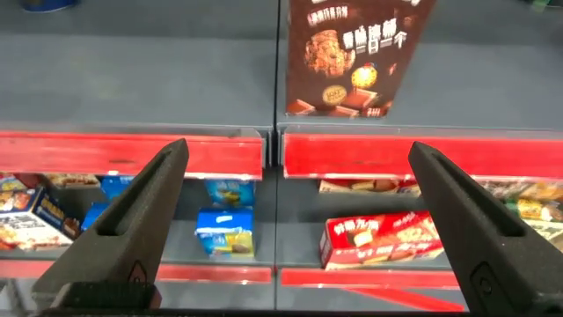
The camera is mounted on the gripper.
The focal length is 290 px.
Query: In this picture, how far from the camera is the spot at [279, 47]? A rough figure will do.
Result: 33 centimeters
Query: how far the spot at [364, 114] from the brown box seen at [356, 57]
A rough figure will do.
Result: 6 centimeters
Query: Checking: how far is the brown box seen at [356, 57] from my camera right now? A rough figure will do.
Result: 21 centimeters
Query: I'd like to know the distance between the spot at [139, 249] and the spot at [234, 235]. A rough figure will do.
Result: 43 centimeters
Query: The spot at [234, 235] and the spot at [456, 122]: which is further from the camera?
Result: the spot at [234, 235]
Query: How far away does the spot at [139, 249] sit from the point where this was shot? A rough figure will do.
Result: 8 centimeters
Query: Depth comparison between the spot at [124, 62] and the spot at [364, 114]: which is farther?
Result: the spot at [124, 62]
